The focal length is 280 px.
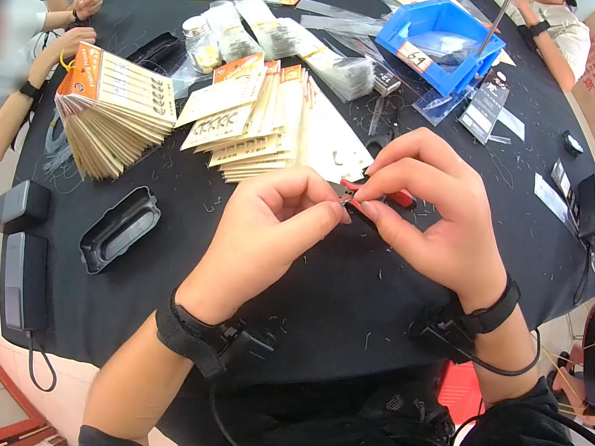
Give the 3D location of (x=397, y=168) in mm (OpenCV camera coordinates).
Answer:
(65, -35, 167)

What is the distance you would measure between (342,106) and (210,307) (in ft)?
0.856

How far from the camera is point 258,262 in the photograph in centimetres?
17.1

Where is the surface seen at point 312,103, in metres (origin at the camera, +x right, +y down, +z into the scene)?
(0.019, -0.131, 0.282)

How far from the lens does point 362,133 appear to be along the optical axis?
29.3 cm

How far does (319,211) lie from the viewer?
174 mm

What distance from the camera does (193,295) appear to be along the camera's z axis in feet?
0.575

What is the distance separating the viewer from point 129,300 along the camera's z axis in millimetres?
241

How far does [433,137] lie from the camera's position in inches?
6.54

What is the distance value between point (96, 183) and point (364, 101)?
0.351 m

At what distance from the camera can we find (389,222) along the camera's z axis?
17.8cm

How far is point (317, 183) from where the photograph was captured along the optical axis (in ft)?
0.640

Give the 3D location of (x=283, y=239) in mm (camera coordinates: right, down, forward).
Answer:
(-9, 10, 171)

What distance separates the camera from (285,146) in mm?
245
